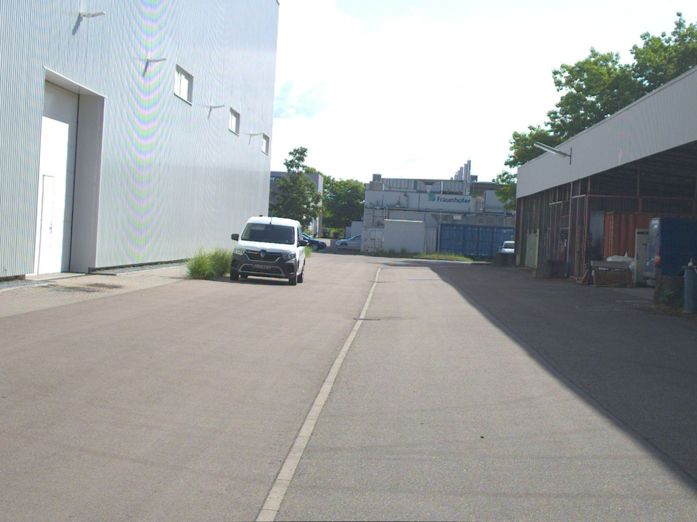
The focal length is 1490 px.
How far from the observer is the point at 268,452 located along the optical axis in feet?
34.5

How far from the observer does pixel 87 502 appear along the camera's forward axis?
828 cm

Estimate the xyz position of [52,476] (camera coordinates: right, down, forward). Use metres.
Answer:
(-1.76, 1.28, 8.91)

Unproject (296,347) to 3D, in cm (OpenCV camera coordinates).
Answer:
(-68, 111, 1932)

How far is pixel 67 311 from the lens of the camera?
22461 millimetres

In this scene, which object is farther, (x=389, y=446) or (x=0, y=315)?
(x=0, y=315)

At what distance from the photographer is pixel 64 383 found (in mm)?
13570

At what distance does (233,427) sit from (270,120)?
66.5 metres

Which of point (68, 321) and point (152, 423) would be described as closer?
point (152, 423)

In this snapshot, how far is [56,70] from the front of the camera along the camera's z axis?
3056 cm

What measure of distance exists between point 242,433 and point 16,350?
17.6ft

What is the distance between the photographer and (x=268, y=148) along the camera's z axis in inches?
3055

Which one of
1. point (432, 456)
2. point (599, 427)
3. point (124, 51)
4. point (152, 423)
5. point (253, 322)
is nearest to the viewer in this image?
point (432, 456)

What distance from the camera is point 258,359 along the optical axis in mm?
17263

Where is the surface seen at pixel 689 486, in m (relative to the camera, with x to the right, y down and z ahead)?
(2.12, 1.39, 9.29)

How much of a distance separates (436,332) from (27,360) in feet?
33.0

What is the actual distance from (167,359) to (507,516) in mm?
8705

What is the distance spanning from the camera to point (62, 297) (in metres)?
26.2

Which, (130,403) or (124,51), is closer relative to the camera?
(130,403)

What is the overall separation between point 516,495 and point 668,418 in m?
4.34

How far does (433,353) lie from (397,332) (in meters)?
4.46

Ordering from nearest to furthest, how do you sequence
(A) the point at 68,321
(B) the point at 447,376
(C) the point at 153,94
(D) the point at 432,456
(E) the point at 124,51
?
(D) the point at 432,456 → (B) the point at 447,376 → (A) the point at 68,321 → (E) the point at 124,51 → (C) the point at 153,94

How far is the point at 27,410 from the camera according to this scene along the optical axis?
11519mm
